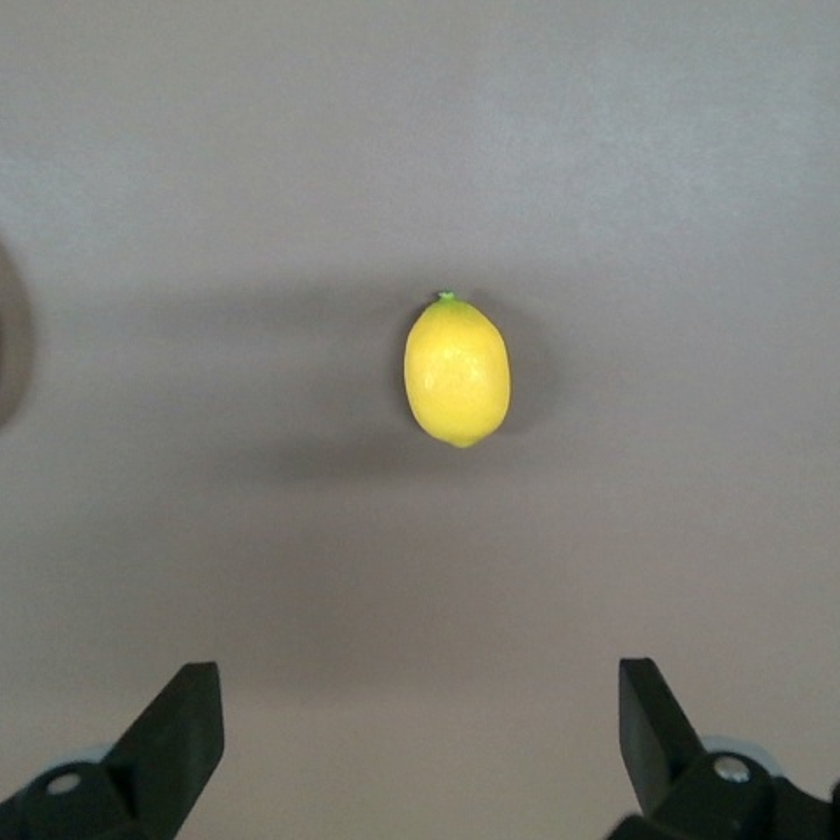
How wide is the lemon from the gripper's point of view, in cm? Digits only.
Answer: 6.2
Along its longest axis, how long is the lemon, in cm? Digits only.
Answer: 8.8
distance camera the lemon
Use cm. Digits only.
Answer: 38.2
